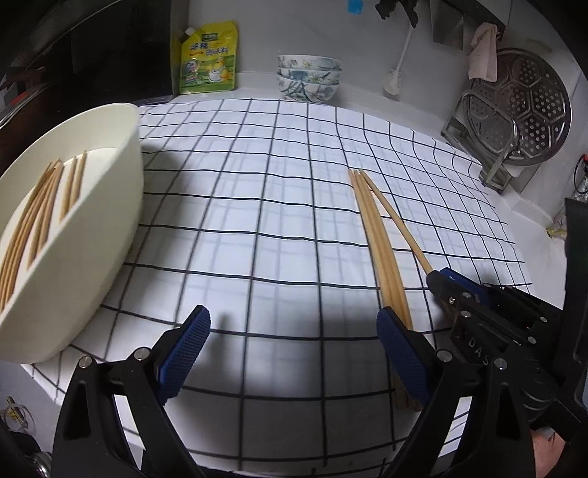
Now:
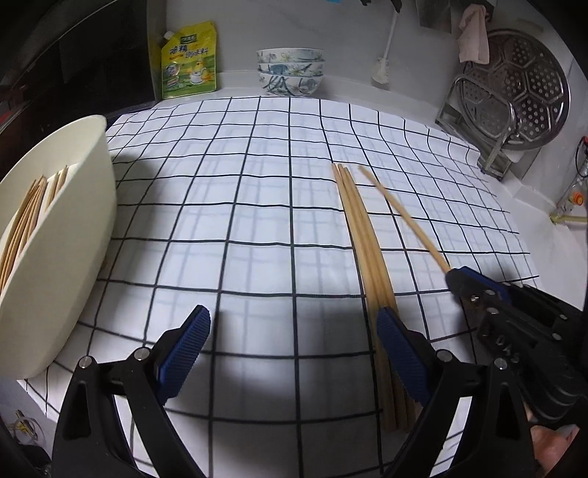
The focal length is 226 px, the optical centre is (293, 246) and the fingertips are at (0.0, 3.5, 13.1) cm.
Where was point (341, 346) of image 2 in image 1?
[360, 330]
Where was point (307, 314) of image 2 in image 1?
[330, 301]
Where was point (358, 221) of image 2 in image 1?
[373, 223]
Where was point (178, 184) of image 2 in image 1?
[205, 177]
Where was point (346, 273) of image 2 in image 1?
[363, 268]
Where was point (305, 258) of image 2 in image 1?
[327, 252]
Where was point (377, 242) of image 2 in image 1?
[389, 243]
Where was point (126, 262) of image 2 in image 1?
[154, 248]
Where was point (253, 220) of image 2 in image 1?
[280, 216]
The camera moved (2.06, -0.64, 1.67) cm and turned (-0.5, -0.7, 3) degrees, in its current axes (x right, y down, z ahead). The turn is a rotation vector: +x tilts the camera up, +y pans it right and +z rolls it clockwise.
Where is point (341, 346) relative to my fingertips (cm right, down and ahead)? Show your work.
Same point in image 1: (360, 330)
Lens distortion: too large to triangulate
Depth by eye: about 12.2 cm
Right of the camera: about 2.8 cm
Down from the camera: about 5.9 cm
From the fingertips = (right, down, depth) - fingertips = (2.8, 5.9, 12.2) - (0.0, 3.5, 13.1) = (2.8, 2.4, -0.9) cm
If I closed now, would that point be between the fingertips? no
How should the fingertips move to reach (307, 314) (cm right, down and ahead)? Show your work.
Same point in image 1: (330, 301)
Lens distortion: small
Without the rotation = (330, 301) rotated by (0.5, 0.7, -3) degrees = (336, 297)
Disparity in x = 336 - 307 = 29 px
Pixels from centre = 336 - 293 = 43 px
Depth = (focal length * move right - pixels from centre * move ahead) / disparity = (226 * 2.06 - 43 * 1.67) / 29 = (465.56 - 71.81) / 29 = 393.75 / 29 = 13.6 cm
Right of the camera = (x - centre x) * depth / focal length = (307 - 293) * 13.6 / 226 = 0.8 cm
Down from the camera = (y - centre y) * depth / focal length = (314 - 246) * 13.6 / 226 = 4.1 cm
From the fingertips = (right, down, depth) - fingertips = (0.8, 4.1, 13.6) - (0.0, 3.5, 13.1) = (0.8, 0.6, 0.5) cm
If I closed now, would that point be between the fingertips? yes
